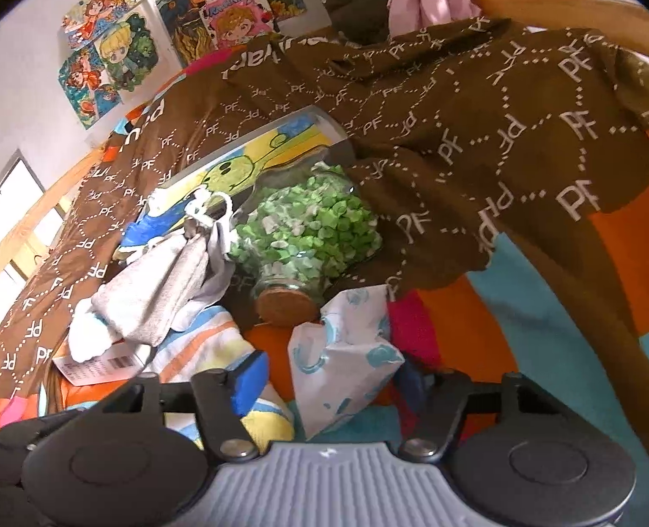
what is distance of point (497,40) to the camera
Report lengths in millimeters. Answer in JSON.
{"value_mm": 255}
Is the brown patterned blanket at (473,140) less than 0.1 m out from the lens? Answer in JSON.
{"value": false}
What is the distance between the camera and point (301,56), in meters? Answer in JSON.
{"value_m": 0.583}
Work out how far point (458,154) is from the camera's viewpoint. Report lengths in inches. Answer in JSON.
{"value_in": 10.5}
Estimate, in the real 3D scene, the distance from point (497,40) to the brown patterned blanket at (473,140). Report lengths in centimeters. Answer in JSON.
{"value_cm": 16.5}
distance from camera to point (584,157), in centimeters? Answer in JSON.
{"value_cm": 13.4}
